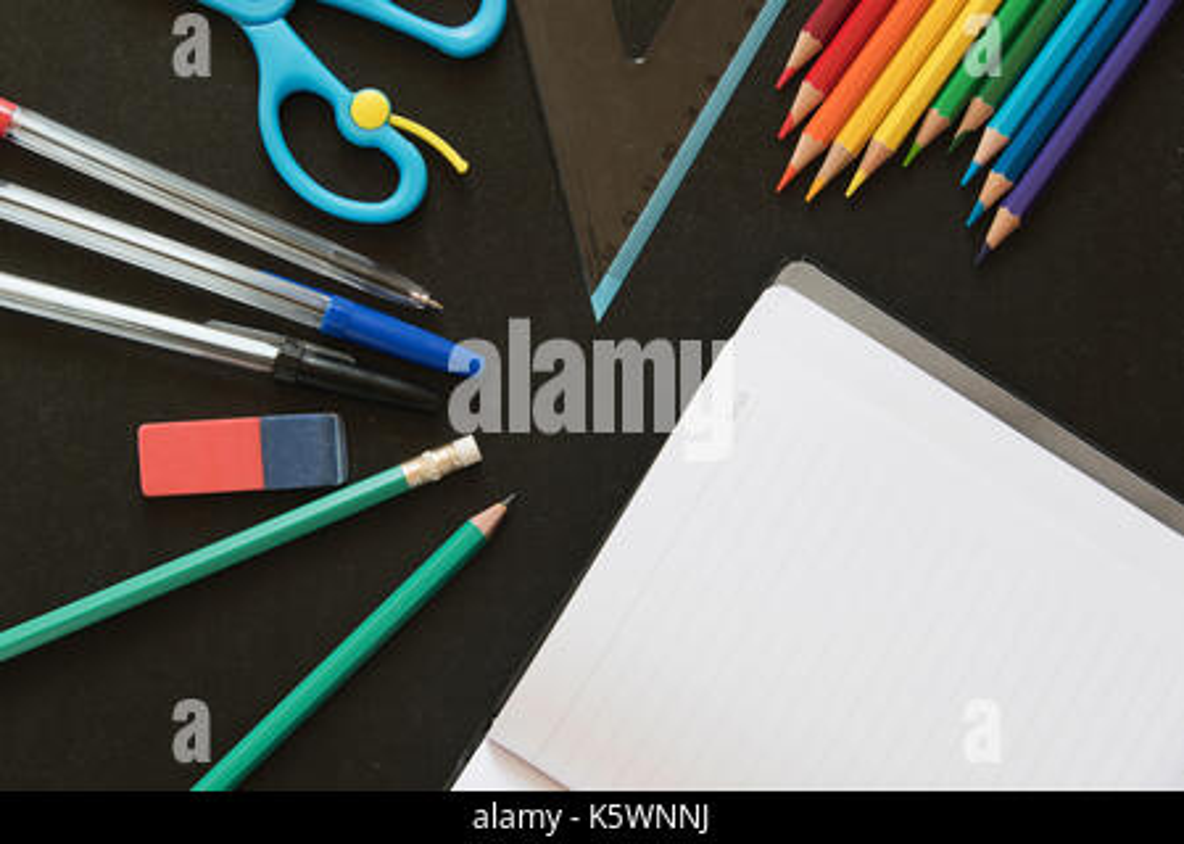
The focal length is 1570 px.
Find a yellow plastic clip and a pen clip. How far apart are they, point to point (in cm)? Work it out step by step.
Yellow plastic clip: pixel (381, 112), depth ≈ 36.6 cm
Pen clip: pixel (280, 341), depth ≈ 37.1 cm
Offset across the image ≈ 5.9 cm
Depth offset = 37.1 − 36.6 = 0.5 cm
Straight-line distance = √(offset across the image² + depth offset²) = √(5.9² + 0.5²) = 5.9 cm
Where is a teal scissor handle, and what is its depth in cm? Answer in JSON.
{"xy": [320, 83], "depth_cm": 36.9}
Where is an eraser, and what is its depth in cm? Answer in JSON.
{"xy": [241, 454], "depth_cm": 37.1}
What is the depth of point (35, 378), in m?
0.376
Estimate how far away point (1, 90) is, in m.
0.376
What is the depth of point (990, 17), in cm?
35.7
